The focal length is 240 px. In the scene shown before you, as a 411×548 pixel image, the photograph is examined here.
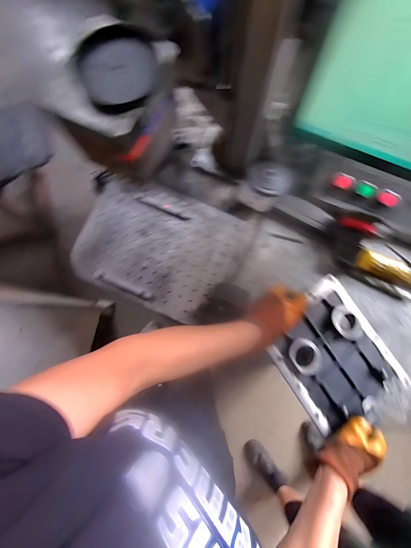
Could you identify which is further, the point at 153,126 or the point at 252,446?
the point at 252,446

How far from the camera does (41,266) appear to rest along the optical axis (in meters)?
1.300

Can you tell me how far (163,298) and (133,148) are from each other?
1.060 ft

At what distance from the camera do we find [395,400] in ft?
1.600

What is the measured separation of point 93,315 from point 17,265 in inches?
19.82

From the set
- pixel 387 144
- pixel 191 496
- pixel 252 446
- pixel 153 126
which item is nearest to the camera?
pixel 191 496

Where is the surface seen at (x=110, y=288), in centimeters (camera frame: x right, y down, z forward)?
(-21.0, 3.2, 53.9)

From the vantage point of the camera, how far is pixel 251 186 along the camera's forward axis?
557 millimetres

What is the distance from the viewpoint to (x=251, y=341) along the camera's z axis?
37.6 centimetres

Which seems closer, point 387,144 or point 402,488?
point 387,144

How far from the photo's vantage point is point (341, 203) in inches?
20.08

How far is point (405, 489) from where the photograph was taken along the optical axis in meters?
1.174

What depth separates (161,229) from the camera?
0.562m

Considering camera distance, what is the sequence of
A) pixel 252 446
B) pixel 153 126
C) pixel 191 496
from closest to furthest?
pixel 191 496 → pixel 153 126 → pixel 252 446

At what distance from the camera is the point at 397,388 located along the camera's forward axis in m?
0.467

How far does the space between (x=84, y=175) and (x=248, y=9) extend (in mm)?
1323

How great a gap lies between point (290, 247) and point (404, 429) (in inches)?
55.63

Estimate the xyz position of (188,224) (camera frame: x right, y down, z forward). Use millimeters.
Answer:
(-40, -114, 563)

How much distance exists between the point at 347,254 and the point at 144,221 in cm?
44.6

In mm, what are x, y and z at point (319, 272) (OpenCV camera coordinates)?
(246, -3, 524)

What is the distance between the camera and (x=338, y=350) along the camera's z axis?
466 mm

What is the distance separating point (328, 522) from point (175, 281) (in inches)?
17.74

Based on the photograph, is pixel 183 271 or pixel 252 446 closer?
pixel 183 271
